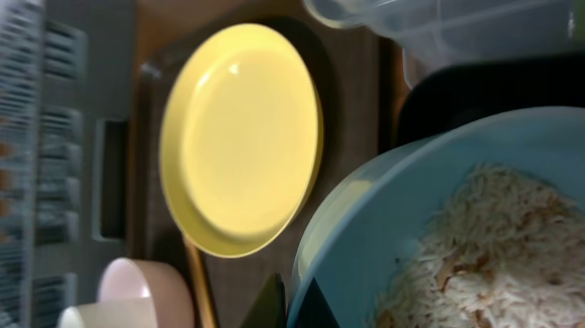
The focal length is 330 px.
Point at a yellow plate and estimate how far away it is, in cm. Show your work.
Location: (242, 129)
Edges: (240, 24), (240, 255)
Size in the image = 255 - 24 = 231 px
True size ≈ 17.9 cm
Distance = focal length × true size / size in the image = 330 × 17.9 / 231 = 25.6 cm
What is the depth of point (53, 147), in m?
0.36
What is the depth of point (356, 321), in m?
0.12
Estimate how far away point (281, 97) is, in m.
0.25
